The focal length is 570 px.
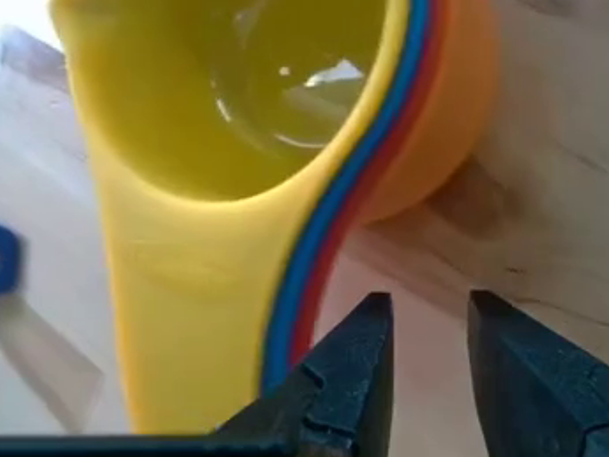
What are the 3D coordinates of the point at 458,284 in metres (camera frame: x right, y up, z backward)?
(0.040, -0.015, -0.144)

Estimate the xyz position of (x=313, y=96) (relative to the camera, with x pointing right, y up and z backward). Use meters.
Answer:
(0.003, 0.033, -0.142)

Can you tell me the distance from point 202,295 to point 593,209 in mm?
89

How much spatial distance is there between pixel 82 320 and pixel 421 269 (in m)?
0.134

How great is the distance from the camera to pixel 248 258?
100 millimetres

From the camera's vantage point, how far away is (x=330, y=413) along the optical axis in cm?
6.2

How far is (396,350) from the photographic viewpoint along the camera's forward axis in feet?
0.504

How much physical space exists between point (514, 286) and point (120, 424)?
14.9 centimetres

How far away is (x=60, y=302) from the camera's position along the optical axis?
0.227 meters

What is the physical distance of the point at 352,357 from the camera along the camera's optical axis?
7.6 centimetres

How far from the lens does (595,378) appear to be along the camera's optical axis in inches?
2.62

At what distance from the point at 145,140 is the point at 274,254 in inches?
1.68

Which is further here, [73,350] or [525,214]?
[73,350]

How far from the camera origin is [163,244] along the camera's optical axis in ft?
0.358

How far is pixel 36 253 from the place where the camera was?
0.233m

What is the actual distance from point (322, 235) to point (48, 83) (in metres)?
0.172

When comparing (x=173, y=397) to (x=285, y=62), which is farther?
(x=285, y=62)

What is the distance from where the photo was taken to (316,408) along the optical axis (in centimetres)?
6.3

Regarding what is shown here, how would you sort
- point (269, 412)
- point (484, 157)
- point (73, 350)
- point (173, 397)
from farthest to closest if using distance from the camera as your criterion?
point (73, 350) > point (484, 157) > point (173, 397) > point (269, 412)

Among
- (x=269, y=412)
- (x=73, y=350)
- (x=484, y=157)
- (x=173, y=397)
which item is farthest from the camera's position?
(x=73, y=350)

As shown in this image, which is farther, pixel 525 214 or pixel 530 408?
pixel 525 214

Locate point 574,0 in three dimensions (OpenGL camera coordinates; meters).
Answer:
(0.063, 0.053, -0.125)

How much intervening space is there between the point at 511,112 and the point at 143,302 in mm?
94
